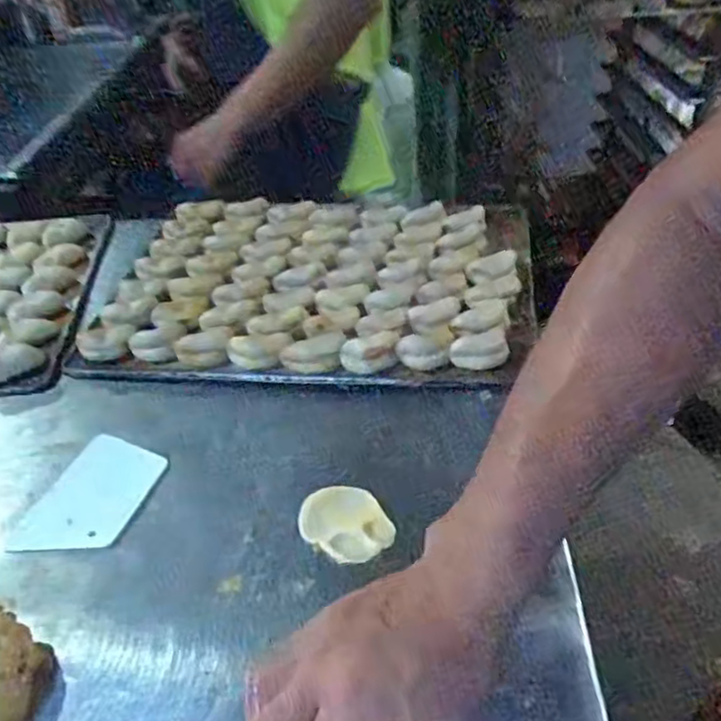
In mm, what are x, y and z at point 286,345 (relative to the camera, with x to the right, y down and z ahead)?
(-70, -14, 598)

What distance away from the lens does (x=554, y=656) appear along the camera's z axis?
0.36 m

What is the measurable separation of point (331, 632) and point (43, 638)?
0.21m

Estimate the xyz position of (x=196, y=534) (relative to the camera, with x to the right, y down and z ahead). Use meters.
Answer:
(-0.120, 0.127, 0.466)

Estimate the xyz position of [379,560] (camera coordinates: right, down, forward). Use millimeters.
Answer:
(13, 136, 432)

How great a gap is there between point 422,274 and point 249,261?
203 mm

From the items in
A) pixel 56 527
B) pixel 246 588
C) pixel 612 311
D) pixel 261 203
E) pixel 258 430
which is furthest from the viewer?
pixel 261 203

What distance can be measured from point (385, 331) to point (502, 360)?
10.8 cm

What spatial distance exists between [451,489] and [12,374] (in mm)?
440

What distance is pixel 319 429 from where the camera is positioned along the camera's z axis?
533 millimetres

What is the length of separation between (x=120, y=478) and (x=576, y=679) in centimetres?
35.8

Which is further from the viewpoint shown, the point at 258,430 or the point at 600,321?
the point at 258,430

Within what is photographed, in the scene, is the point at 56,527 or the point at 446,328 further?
the point at 446,328

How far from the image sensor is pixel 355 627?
0.31 m

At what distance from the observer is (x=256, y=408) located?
1.844ft

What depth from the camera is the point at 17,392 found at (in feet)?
2.01

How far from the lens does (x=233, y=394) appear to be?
576 mm

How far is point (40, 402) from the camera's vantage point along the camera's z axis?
23.54 inches

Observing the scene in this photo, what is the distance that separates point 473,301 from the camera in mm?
619

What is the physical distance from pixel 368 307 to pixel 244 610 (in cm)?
31.9

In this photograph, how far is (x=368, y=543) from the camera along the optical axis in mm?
439

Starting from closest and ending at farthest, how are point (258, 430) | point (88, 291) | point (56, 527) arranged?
point (56, 527)
point (258, 430)
point (88, 291)

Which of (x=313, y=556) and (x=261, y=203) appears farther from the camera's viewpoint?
(x=261, y=203)
